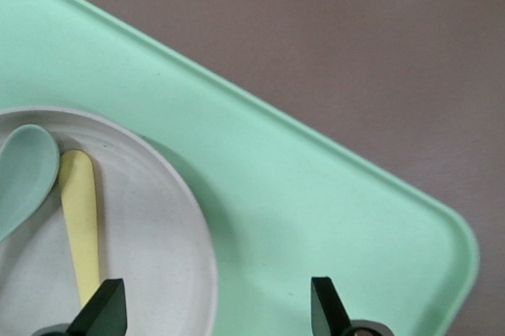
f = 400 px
<question>Seen from the wrist camera, is moving the tray @ (297, 208) toward the spoon @ (28, 160) a move to the right or to the left?</question>
<answer>left</answer>
<question>The tray @ (297, 208) doesn't move. Which way, right or left, does the plate @ (155, 244) need to travel in the image to reach it?</question>
<answer>right</answer>
<question>quick one: in the image, would the plate @ (155, 244) go down or up to get to the spoon @ (28, 160)?</question>
<answer>up</answer>
